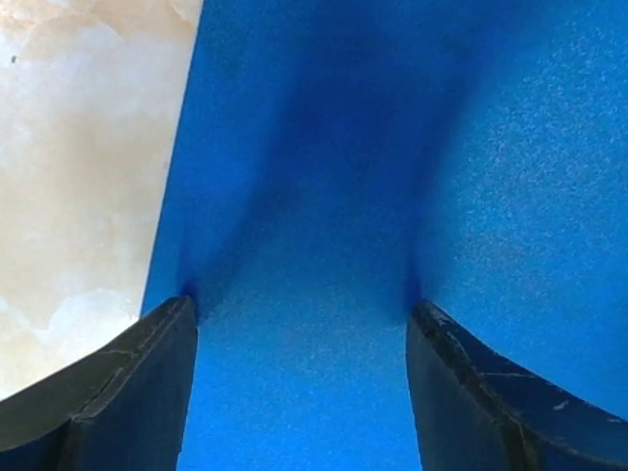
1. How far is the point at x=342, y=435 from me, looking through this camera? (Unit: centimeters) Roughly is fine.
I'd say 17 centimeters.
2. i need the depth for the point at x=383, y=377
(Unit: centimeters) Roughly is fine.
I'd estimate 16 centimeters.
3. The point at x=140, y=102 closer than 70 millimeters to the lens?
no
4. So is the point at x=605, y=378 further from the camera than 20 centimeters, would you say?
no
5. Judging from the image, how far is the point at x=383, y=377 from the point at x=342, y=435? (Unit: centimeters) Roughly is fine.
Close to 2 centimeters.
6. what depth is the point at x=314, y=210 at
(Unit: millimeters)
138 millimeters, roughly.
